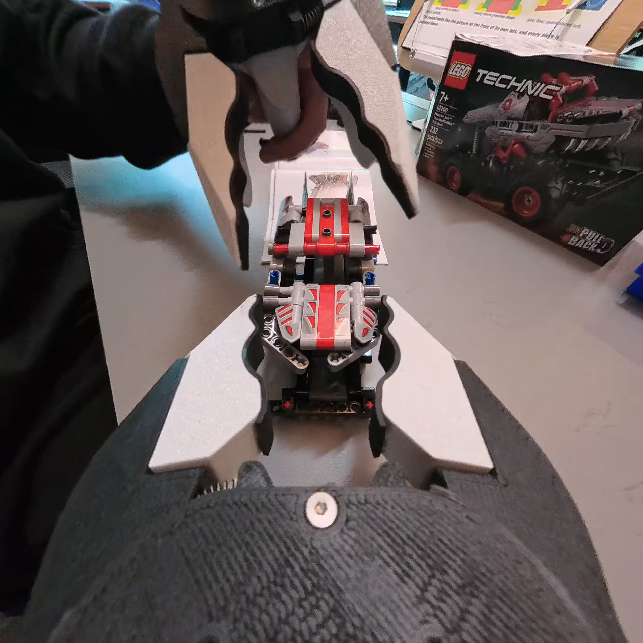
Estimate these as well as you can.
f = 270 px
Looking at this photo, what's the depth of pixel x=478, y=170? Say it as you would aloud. Three hundred thirty-eight millimetres.
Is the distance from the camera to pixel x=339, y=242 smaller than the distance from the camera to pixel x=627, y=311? Yes.
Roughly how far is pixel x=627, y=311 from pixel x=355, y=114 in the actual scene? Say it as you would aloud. Two hundred ninety-six millimetres.
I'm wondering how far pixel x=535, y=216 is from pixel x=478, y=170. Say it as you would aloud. Eighty-nine millimetres.
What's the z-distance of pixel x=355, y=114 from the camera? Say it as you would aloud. One hundred thirty-eight millimetres.
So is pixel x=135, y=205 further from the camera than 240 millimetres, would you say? Yes.
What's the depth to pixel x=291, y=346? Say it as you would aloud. One hundred thirty-seven millimetres.
